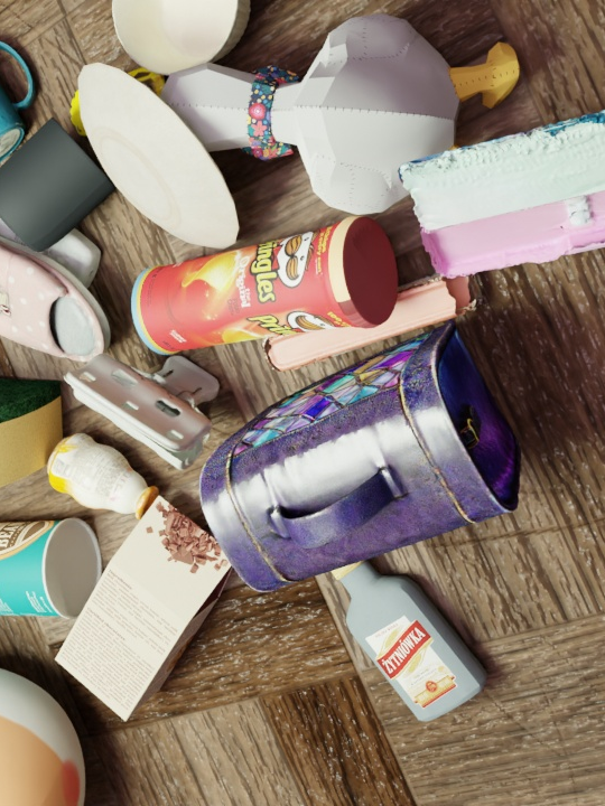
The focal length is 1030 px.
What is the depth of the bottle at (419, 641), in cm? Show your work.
Edge pixels: (349, 565), (461, 705)
Actual span ≈ 15.6 cm
Span in pixels = √((461 − 349)² + (705 − 565)²) = 179 px
Depth = focal length × actual span / span in pixels = 1030 × 15.6 / 179 = 89.8 cm
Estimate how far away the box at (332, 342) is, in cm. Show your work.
Edge pixels: (267, 356), (470, 288)
Actual span ≈ 17.8 cm
Span in pixels = √((470 − 267)² + (356 − 288)²) = 214 px
Depth = focal length × actual span / span in pixels = 1030 × 17.8 / 214 = 85.7 cm
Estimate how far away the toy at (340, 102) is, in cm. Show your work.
Edge pixels: (162, 95), (518, 64)
Actual span ≈ 26.8 cm
Span in pixels = √((518 − 162)² + (95 − 64)²) = 357 px
Depth = focal length × actual span / span in pixels = 1030 × 26.8 / 357 = 77.3 cm
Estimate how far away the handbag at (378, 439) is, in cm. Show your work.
Edge pixels: (213, 535), (500, 410)
Actual span ≈ 23.8 cm
Span in pixels = √((500 − 213)² + (535 − 410)²) = 313 px
Depth = focal length × actual span / span in pixels = 1030 × 23.8 / 313 = 78.3 cm
